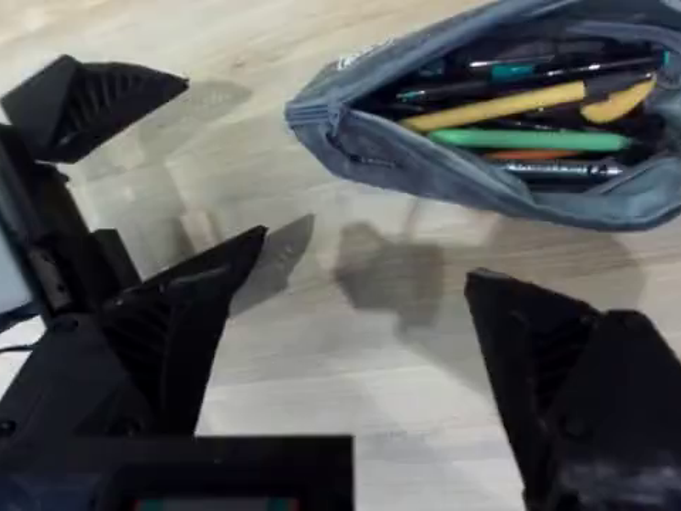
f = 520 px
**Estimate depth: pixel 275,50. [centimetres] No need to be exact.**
roughly 38cm

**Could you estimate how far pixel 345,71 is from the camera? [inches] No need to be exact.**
roughly 12in

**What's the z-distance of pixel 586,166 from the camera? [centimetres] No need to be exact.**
roughly 29cm

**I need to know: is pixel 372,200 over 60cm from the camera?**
nope

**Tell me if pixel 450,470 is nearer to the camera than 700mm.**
yep

